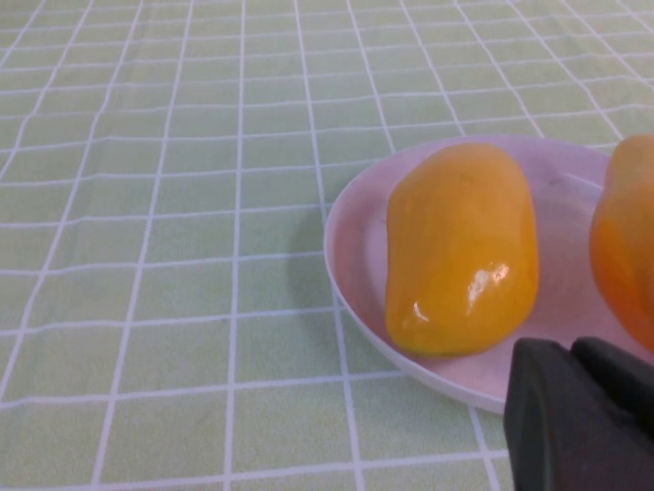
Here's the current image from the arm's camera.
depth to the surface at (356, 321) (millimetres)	260
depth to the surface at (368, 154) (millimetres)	387
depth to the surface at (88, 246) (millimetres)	328
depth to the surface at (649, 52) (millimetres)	487
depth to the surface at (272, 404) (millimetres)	251
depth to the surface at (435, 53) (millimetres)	496
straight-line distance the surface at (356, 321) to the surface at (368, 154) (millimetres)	157
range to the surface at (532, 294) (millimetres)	242
